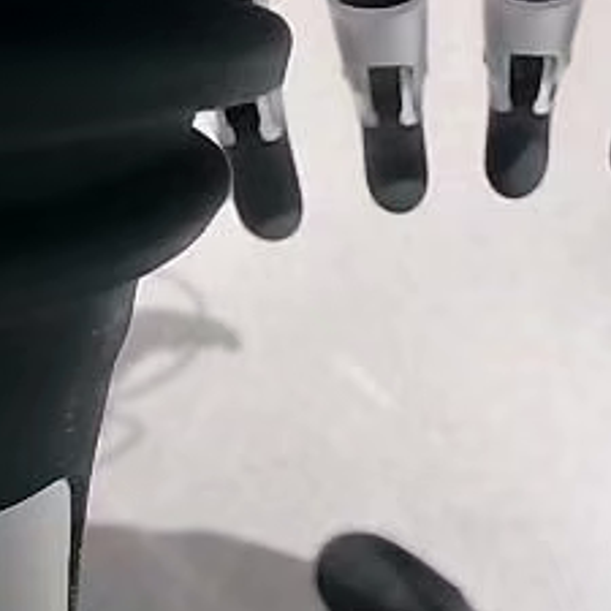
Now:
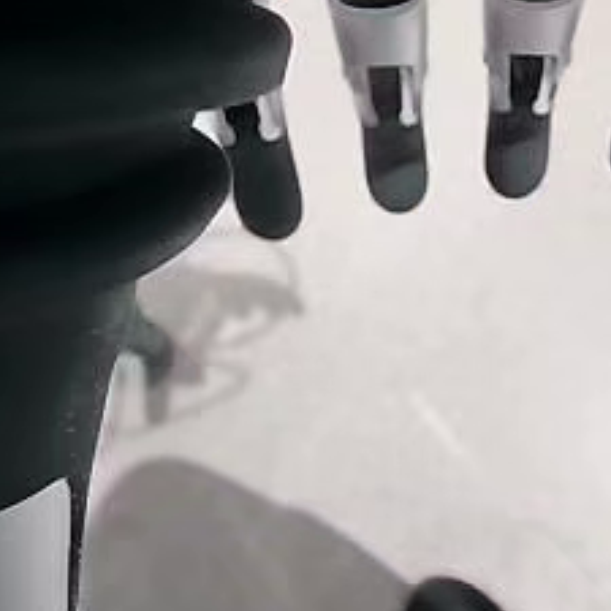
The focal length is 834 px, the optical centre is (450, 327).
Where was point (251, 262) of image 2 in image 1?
hidden
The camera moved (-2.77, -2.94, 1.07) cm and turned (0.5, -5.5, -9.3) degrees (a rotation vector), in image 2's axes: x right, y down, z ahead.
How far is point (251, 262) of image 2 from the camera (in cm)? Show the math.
In image 1: hidden, so can't triangulate
Estimated depth ≈ 60.6 cm
